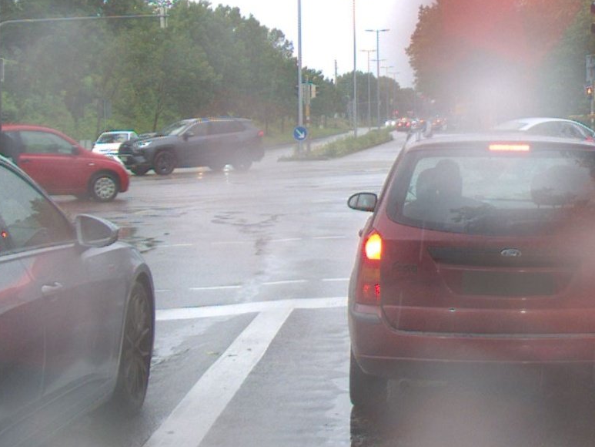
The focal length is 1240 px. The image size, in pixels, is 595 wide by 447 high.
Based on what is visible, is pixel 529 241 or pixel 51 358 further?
pixel 529 241

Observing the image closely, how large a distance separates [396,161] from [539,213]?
746mm

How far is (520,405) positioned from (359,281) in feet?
3.17

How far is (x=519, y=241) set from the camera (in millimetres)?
5999

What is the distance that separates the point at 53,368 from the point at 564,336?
7.78 feet

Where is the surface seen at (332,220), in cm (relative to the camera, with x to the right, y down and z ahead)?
(17, -1, 620)

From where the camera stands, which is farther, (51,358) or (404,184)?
(404,184)

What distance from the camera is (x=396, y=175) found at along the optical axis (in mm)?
6126

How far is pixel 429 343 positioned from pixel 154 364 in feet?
5.29

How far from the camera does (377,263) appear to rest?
6148 mm

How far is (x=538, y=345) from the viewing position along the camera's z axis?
5.97 m

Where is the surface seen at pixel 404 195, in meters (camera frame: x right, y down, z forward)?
(0.52, -0.13, 6.04)

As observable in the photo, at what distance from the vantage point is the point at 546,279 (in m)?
5.98

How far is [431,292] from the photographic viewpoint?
19.9 feet

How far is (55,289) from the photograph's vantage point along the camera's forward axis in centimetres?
518

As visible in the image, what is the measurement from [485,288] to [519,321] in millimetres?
229

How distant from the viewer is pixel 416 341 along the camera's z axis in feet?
19.7

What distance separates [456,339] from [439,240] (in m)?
0.46

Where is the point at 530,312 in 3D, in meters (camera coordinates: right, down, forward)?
(1.13, 0.42, 5.99)

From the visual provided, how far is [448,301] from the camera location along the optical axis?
608 cm

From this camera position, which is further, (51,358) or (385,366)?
(385,366)
